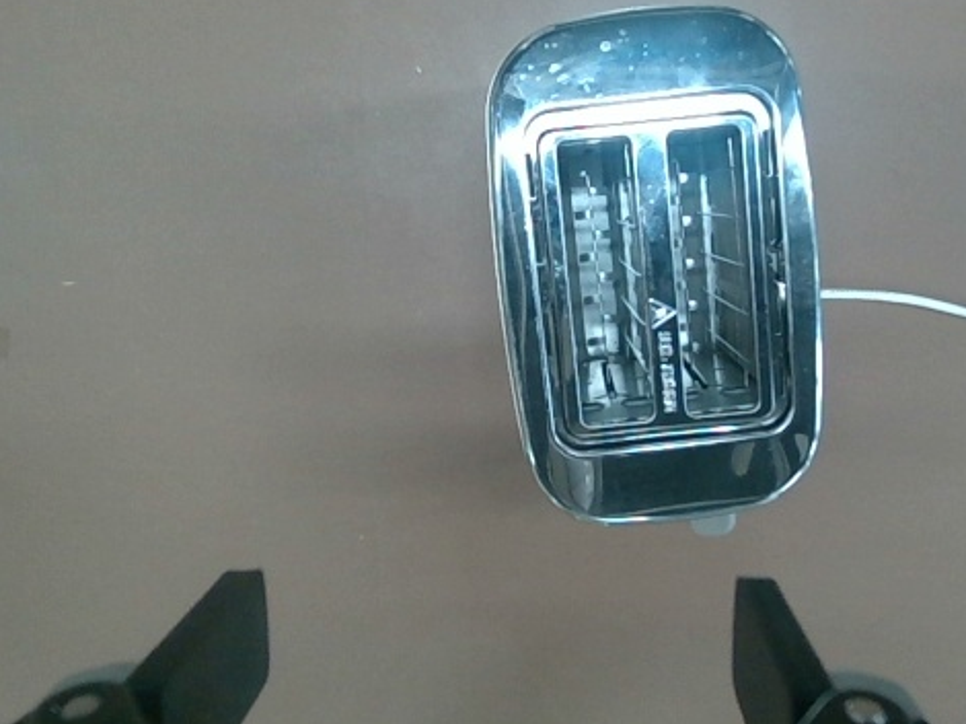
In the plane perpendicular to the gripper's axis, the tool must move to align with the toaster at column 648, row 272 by 56 millimeters to the right and 49 millimeters up.
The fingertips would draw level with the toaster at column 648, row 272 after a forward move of 233 millimeters.
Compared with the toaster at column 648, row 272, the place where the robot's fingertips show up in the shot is lower.
